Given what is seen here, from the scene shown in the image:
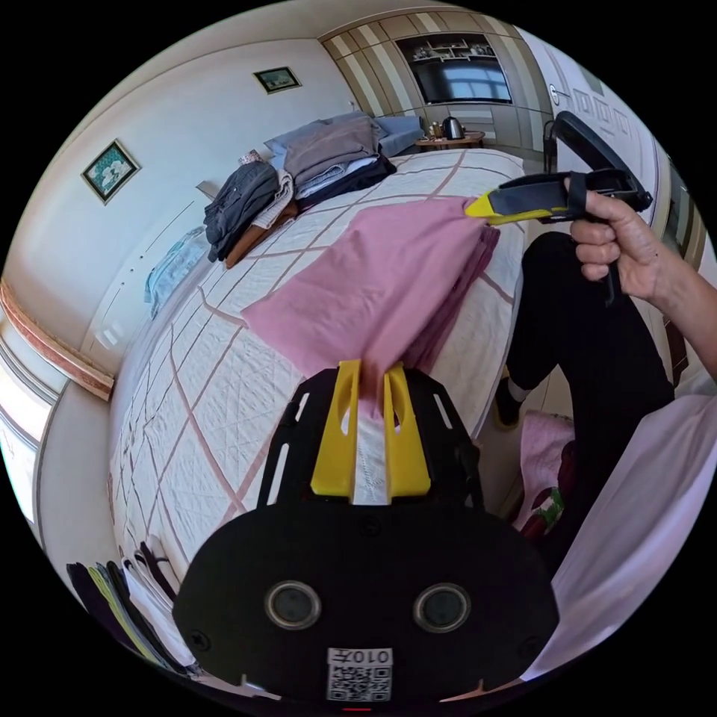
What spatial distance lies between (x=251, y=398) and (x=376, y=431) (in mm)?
173

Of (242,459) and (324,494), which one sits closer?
(324,494)

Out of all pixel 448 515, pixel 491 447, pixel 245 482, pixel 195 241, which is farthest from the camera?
pixel 195 241

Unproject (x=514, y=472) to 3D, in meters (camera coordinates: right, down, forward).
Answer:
(0.532, 0.369, 0.554)

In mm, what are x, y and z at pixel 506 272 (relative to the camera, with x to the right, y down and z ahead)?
(210, -135, 243)

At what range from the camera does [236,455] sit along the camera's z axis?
22.0cm

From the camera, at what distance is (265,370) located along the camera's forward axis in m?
0.26

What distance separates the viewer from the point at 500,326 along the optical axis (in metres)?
0.23

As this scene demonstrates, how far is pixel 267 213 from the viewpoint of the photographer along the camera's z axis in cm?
50.9

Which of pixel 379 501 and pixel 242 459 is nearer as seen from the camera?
pixel 379 501

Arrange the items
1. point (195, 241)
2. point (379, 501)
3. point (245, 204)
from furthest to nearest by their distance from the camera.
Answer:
point (195, 241)
point (245, 204)
point (379, 501)

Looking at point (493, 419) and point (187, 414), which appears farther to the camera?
point (493, 419)

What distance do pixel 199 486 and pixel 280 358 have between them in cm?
23.3

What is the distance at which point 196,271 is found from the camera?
97.9cm

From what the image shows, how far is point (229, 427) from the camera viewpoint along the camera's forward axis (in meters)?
0.24

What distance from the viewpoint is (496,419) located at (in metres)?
0.64

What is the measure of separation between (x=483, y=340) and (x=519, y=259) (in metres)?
0.19

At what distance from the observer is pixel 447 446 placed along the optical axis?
73mm

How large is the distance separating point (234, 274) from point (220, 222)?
19.4 centimetres

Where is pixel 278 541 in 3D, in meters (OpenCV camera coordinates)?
(-0.022, 0.046, 0.041)

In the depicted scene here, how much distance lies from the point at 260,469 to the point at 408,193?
569 mm

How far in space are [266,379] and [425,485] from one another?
9.56 inches

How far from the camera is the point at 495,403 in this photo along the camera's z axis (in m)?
0.65
